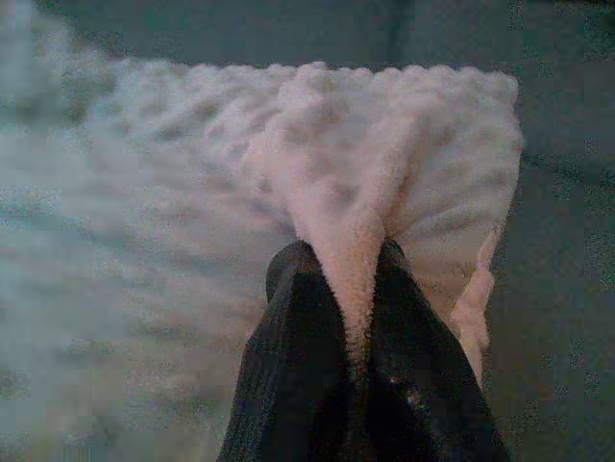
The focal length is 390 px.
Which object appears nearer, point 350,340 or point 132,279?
point 350,340

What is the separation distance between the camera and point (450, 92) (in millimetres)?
145

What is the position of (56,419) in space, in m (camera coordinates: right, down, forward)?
(-0.047, 0.036, 0.072)

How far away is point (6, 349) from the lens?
0.257ft

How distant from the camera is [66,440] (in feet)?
0.23

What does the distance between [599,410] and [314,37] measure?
31.0 centimetres

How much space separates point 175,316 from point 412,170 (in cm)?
7.4

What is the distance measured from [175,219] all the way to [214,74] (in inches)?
3.39

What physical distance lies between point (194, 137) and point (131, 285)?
2.49 inches

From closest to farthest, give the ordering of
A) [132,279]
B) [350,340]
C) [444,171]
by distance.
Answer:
[350,340], [132,279], [444,171]

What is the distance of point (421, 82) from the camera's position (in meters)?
0.15

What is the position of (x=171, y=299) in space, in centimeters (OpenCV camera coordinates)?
(-3.2, 1.7, 8.9)

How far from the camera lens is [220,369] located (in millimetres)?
81

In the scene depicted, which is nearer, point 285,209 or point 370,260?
point 370,260

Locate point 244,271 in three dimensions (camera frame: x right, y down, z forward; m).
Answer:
(-0.016, 0.011, 0.098)

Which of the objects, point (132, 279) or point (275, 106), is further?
point (275, 106)

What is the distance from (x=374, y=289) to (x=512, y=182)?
0.249 ft

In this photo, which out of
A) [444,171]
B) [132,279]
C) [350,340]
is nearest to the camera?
[350,340]

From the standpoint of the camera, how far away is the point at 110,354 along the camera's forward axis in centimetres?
7.8

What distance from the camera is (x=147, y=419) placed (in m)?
0.07

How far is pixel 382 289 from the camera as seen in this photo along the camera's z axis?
0.07 metres

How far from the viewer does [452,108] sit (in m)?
0.14

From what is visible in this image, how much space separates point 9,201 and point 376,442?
0.355 ft
